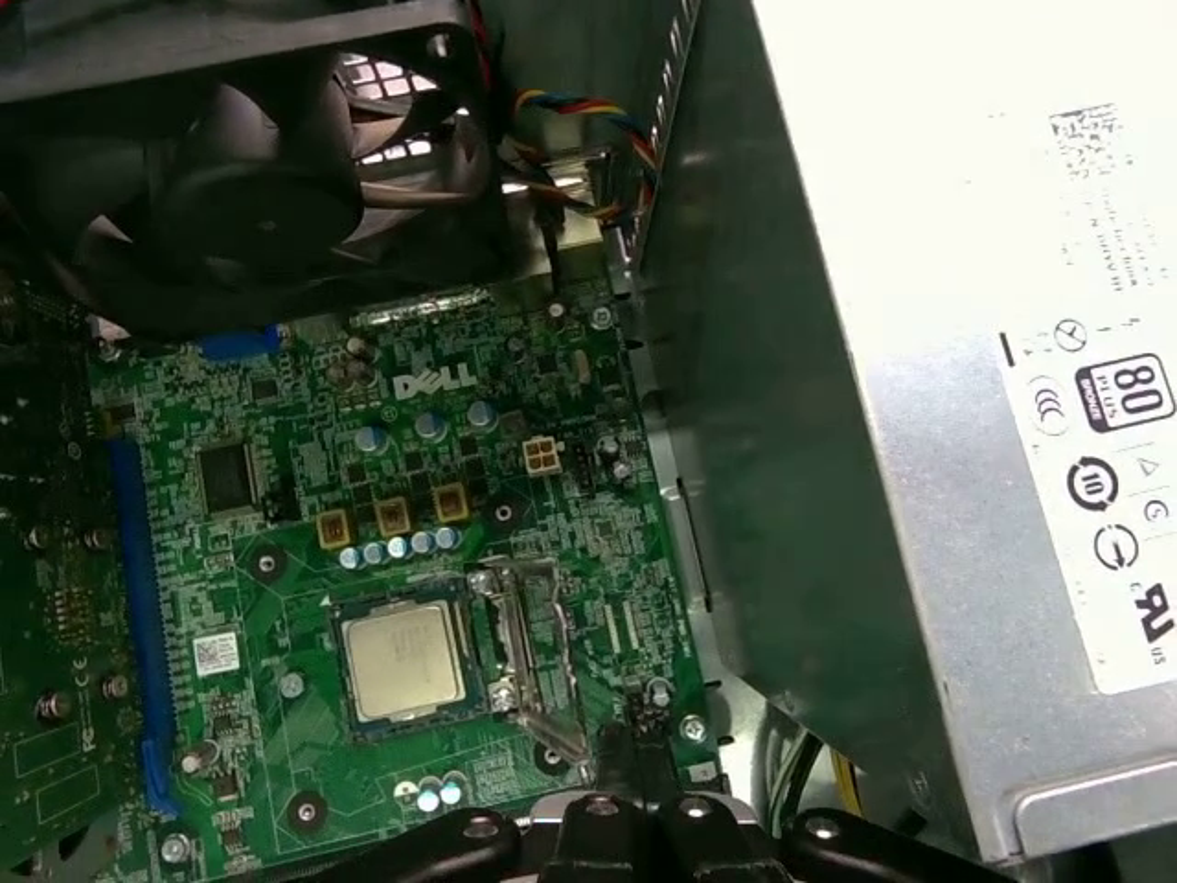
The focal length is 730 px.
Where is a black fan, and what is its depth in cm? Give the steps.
Location: (203, 203)
Edges: (36, 233), (490, 149)
Size in pixels = √((490 - 36)² + (233 - 149)²) = 462 px
Actual size ≈ 8.9 cm
Distance = focal length · actual size / size in pixels = 730 · 8.9 / 462 = 14.1 cm
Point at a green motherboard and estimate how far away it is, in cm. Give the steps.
Location: (407, 569)
Edges: (139, 620), (668, 537)
Size in pixels = √((668 - 139)² + (620 - 537)²) = 535 px
Actual size ≈ 16.2 cm
Distance = focal length · actual size / size in pixels = 730 · 16.2 / 535 = 22.1 cm
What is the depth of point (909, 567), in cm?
9.0
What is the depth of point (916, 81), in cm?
9.9
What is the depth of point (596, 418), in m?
0.235
